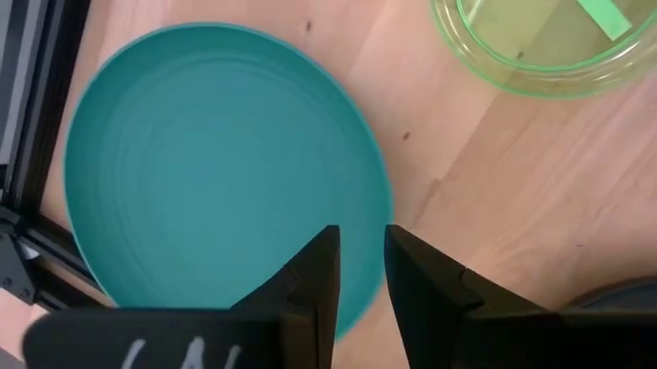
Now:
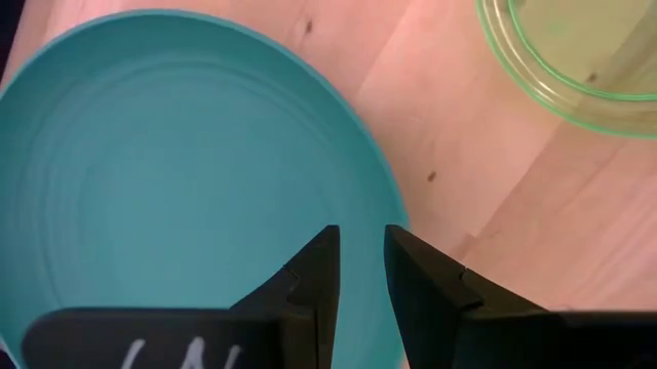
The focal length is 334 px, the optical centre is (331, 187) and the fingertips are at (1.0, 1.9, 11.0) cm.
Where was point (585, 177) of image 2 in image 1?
[518, 131]
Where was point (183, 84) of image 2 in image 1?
[215, 75]
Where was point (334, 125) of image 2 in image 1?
[331, 101]
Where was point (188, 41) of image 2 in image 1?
[218, 43]
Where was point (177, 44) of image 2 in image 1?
[209, 46]
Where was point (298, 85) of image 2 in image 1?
[303, 72]
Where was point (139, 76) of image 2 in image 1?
[181, 71]
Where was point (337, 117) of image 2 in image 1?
[333, 95]
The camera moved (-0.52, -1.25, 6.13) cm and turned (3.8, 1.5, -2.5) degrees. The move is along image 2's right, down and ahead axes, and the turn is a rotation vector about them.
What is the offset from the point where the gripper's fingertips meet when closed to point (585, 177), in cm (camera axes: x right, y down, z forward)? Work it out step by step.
Same point in image 1: (518, 131)
Lens distortion: small
Corrected for the turn = (518, 131) rotated by (-3.8, -1.5, 2.5) degrees = (507, 162)
Disparity in x = 507 - 585 = -78 px
Pixels from centre = 507 - 331 = 176 px
Depth = (focal length * move right - pixels from centre * move ahead) / disparity = (334 * (-0.52) - 176 * 6.13) / (-78) = (-173.68 - 1078.88) / (-78) = -1252.56 / (-78) = 16.1 cm
Right of the camera ~ 12.5 cm
Down from the camera ~ -0.5 cm
Offset = (right, down, depth) - fingertips = (12.5, -0.5, 16.1) - (1.0, 1.9, 11.0) = (11.5, -2.4, 5.1) cm
Between the fingers? no
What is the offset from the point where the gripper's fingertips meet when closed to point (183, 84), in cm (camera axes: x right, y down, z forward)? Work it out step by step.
Same point in image 1: (215, 75)
Lens distortion: small
Corrected for the turn = (215, 75) rotated by (-3.8, -1.5, 2.5) degrees = (212, 93)
Disparity in x = 212 - 183 = 29 px
Pixels from centre = 212 - 331 = -119 px
Depth = (focal length * move right - pixels from centre * move ahead) / disparity = (334 * (-0.52) - (-119) * 6.13) / 29 = (-173.68 - (-729.47)) / 29 = 555.79 / 29 = 19.2 cm
Right of the camera = (x - centre x) * depth / focal length = (183 - 331) * 19.2 / 334 = -8.5 cm
Down from the camera = (y - centre y) * depth / focal length = (84 - 187) * 19.2 / 334 = -5.9 cm
Offset = (right, down, depth) - fingertips = (-8.5, -5.9, 19.2) - (1.0, 1.9, 11.0) = (-9.5, -7.8, 8.2) cm
Between the fingers? no
